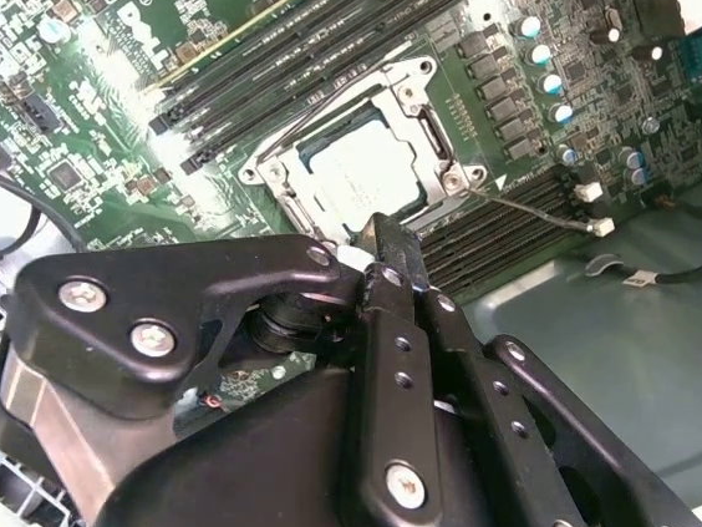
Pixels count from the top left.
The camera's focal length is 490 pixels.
<question>From where the camera stands, is the spot at (356, 122) or the spot at (291, 425) closer? Format: JSON</question>
<answer>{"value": "spot at (291, 425)"}</answer>
<question>What is the distance between the camera and the spot at (498, 285)? Give it in inches. Format: JSON</question>
<answer>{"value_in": 10.6}</answer>
<question>Please tell me the depth of the spot at (564, 111) as seen from the camera. Give it in inches. Format: JSON</question>
<answer>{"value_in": 8.8}</answer>
<question>From the camera's point of view, which is nearer: the spot at (560, 259) or the spot at (96, 419)? Format: JSON</question>
<answer>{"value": "spot at (96, 419)"}</answer>
<question>Is the spot at (388, 354) less than 2 inches from the camera? Format: JSON</question>
<answer>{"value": false}</answer>
<question>What is the Euclidean distance between the spot at (388, 354) and the spot at (291, 425)? Give it in inches. Format: JSON</question>
<answer>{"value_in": 0.9}</answer>
<question>If you stretched a string from the spot at (356, 122) straight to the spot at (564, 111), how long would it be? Give it in inches. Format: JSON</question>
<answer>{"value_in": 3.7}</answer>
